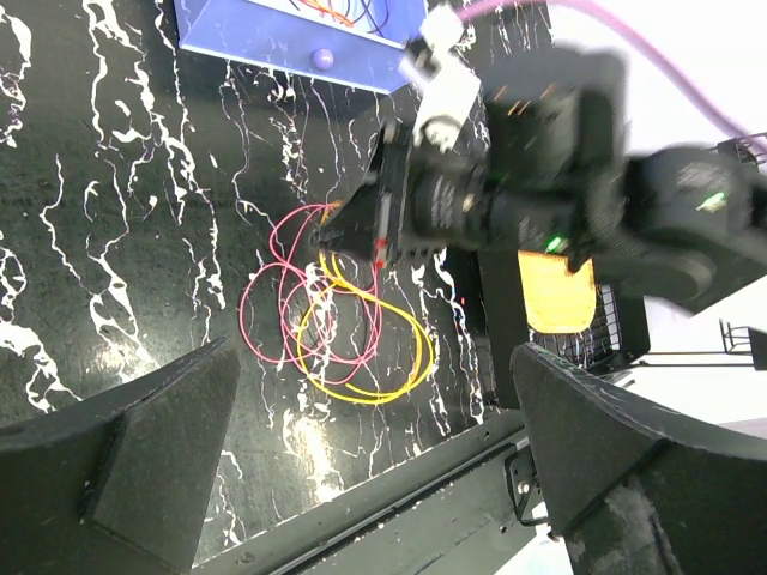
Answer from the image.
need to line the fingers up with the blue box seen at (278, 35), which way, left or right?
left

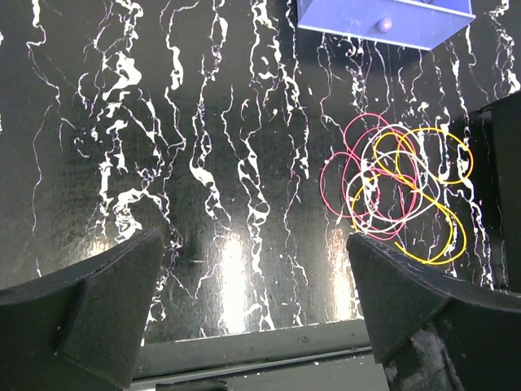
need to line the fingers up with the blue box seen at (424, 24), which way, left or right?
right

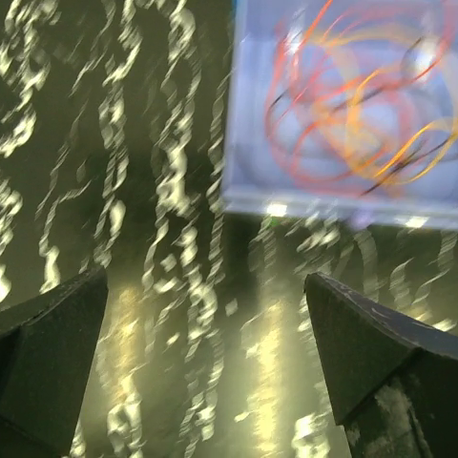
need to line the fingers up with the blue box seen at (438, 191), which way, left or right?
right

